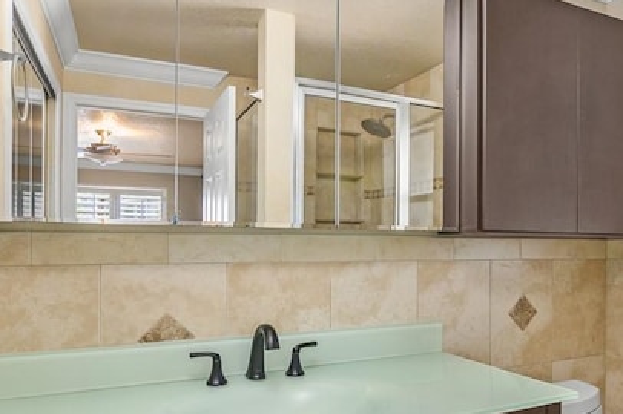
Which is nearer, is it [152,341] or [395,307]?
[152,341]

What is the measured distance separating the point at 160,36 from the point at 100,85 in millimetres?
178

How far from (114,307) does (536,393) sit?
3.49 feet

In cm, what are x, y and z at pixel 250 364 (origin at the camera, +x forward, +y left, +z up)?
(141, 16, -42)

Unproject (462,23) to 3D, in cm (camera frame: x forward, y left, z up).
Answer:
(158, -45, 54)

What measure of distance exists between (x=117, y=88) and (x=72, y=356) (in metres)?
0.65

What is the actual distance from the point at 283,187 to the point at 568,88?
0.96 m

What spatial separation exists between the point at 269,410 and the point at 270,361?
0.66 feet

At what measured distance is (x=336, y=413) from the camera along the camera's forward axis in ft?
4.24

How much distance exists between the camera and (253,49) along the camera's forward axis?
143 cm

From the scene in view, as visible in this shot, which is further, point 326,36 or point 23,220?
point 326,36

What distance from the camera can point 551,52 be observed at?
1.61m

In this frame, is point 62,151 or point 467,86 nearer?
point 62,151

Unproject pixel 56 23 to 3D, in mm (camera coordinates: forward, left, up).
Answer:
(1277, 546, 393)

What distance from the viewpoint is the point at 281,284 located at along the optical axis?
1551 millimetres

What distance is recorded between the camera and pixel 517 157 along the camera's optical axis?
1521 millimetres

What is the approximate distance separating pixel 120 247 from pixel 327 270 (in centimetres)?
57

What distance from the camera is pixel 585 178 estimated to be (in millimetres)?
1627

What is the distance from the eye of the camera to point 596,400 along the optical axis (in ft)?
5.39

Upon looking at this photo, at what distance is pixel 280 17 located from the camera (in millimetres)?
1468

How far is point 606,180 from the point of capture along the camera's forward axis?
168 cm
